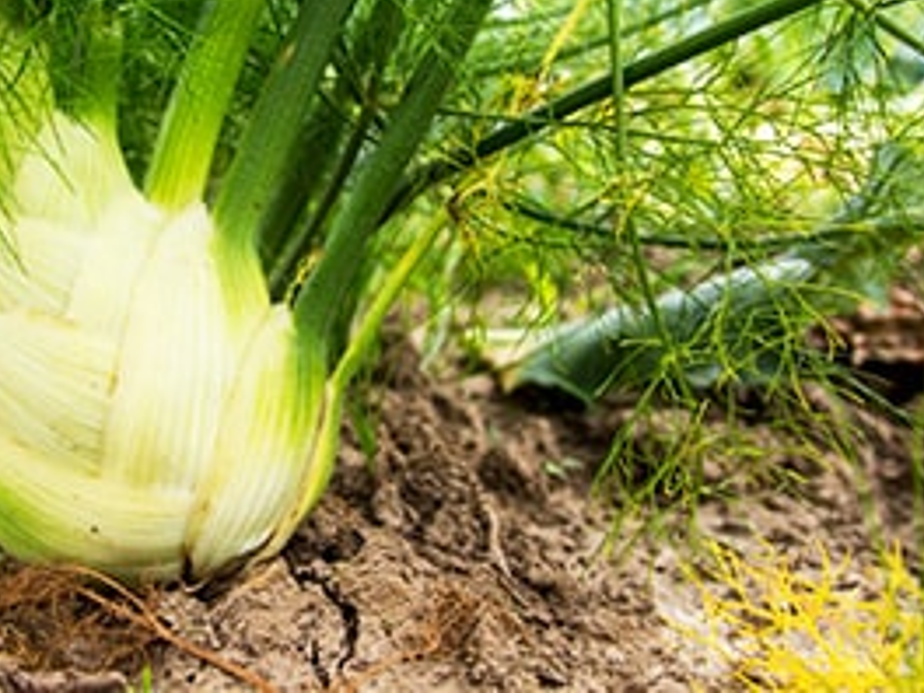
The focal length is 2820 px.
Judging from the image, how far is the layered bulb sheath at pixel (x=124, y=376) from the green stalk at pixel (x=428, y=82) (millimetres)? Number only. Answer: 105
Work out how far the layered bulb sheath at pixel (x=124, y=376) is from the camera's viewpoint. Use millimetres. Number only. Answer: 670
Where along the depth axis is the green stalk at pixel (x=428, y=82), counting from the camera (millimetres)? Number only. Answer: 692
